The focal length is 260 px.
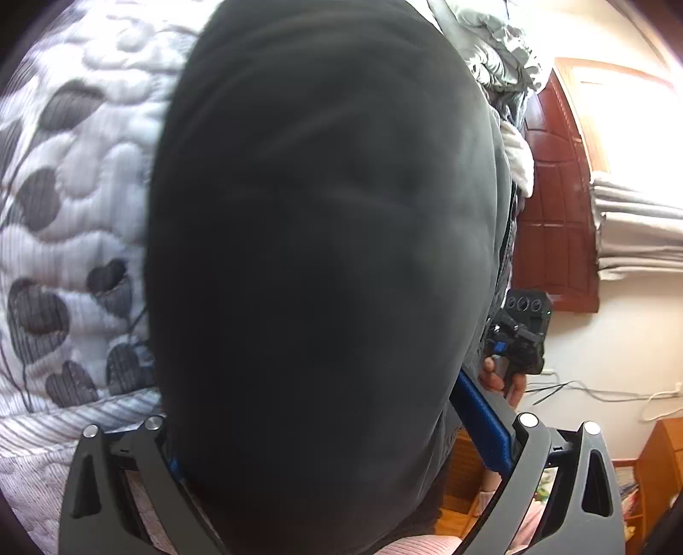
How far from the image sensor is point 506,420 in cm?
6.8

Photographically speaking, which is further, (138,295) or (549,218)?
(549,218)

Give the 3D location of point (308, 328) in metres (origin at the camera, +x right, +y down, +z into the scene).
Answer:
(-0.008, 0.009, 0.061)

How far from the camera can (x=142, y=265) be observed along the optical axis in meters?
0.07

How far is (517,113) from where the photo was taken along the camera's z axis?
76.5cm

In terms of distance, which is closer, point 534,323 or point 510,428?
point 510,428

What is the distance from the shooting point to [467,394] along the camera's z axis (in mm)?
90

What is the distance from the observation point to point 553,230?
101.4 centimetres

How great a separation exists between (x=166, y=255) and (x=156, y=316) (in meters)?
0.02

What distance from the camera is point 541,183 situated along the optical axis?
101.6cm

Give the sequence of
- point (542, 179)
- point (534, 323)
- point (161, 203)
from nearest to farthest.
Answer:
point (161, 203)
point (534, 323)
point (542, 179)

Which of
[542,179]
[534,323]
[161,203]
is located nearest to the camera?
[161,203]

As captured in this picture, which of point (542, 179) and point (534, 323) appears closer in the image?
point (534, 323)

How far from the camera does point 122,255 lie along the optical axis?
0.199 feet

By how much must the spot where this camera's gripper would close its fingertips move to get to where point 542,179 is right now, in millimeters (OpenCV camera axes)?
(1092, -628, 876)

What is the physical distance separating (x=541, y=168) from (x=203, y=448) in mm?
1635

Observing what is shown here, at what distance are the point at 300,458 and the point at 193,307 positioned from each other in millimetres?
52

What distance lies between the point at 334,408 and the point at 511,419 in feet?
0.20

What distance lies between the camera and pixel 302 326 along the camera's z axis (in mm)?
60

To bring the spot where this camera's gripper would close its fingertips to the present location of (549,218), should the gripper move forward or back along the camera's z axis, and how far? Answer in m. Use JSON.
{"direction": "forward", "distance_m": 0.889}

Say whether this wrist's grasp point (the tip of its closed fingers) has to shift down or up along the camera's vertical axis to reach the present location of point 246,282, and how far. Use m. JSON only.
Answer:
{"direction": "up", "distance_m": 0.036}

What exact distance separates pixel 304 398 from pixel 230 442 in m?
0.03

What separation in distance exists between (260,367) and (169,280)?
1.40 inches

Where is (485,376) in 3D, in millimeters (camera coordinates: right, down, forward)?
(183, 111, 282)

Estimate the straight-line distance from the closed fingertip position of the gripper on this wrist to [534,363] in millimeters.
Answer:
272

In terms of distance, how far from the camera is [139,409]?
67mm

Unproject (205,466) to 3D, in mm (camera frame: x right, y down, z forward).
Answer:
(-46, 60, 64)
